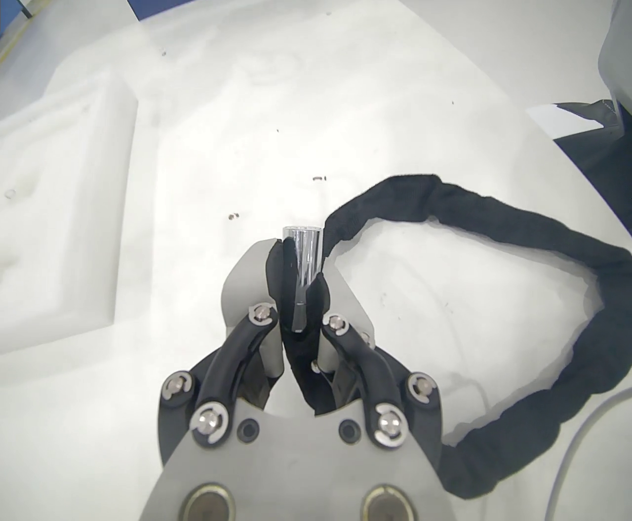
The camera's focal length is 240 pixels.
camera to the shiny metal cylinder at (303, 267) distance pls approx. 4.3 in
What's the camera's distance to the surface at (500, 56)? approx. 44.9 in
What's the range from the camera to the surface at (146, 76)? approx. 12.5 in
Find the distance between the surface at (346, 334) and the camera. approx. 3.3 in
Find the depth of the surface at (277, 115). approx. 9.6 in
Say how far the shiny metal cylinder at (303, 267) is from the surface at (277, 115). approx. 8.3 in
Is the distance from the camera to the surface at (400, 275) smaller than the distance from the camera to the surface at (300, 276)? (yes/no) no
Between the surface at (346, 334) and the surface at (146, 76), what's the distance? approx. 17.6 in
